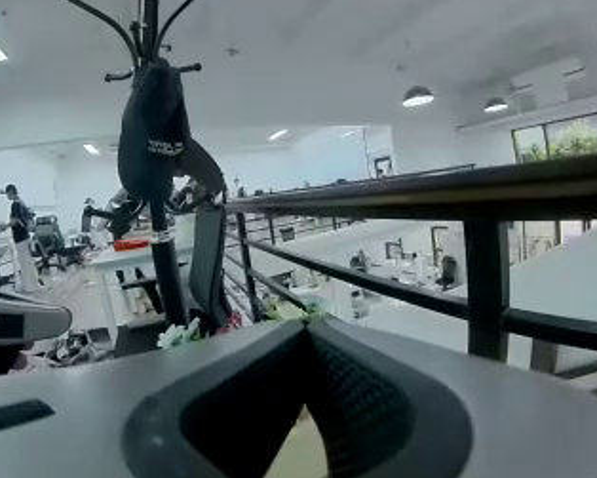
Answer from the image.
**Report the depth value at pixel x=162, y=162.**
About 0.49 m from the camera.

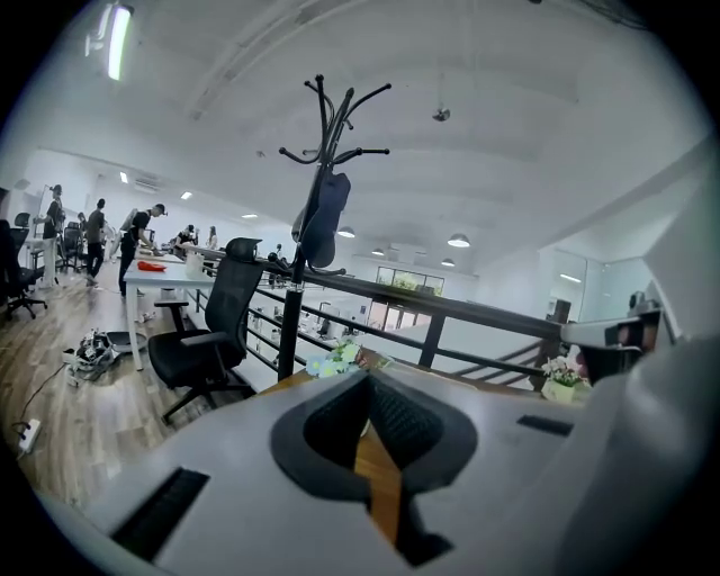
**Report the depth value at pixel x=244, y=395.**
About 1.01 m from the camera.

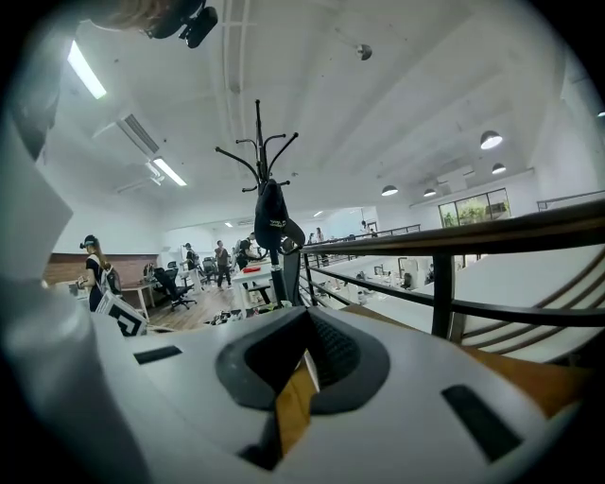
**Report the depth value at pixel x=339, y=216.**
About 5.01 m from the camera.

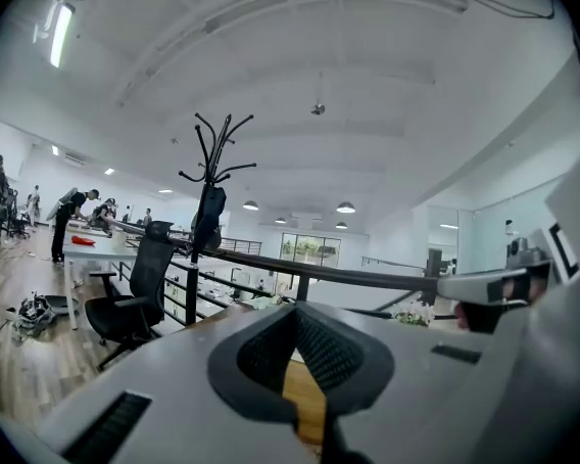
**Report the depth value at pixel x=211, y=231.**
About 0.58 m from the camera.

